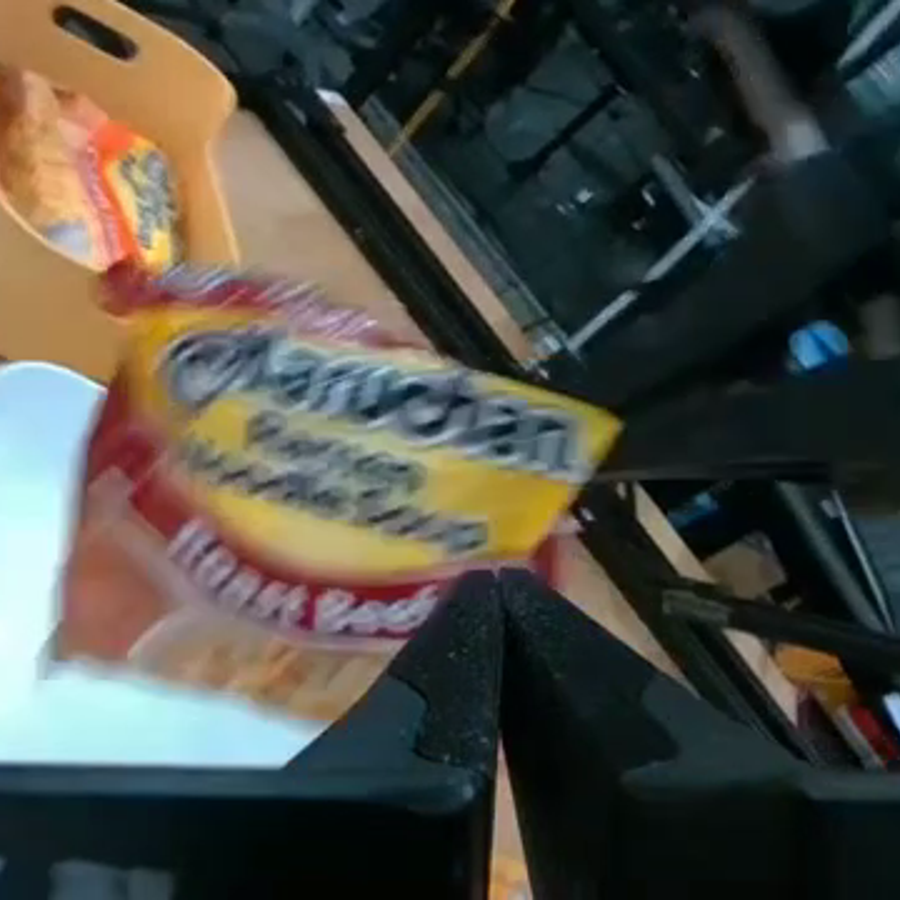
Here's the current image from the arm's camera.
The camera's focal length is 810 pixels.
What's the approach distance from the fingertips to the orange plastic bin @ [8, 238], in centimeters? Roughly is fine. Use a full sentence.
Along the tool axis, the orange plastic bin @ [8, 238] sits beyond the tool tip by 20 cm.
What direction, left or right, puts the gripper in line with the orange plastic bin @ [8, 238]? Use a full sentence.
To line up with the orange plastic bin @ [8, 238], the gripper must shift left.
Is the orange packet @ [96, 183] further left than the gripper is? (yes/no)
Yes.
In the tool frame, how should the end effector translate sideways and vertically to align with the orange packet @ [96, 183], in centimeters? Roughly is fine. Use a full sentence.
The in-plane displacement from the gripper axis to the orange packet @ [96, 183] amounts to 16 cm to the left and 5 cm up.
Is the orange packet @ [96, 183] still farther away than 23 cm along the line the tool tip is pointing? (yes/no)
Yes.
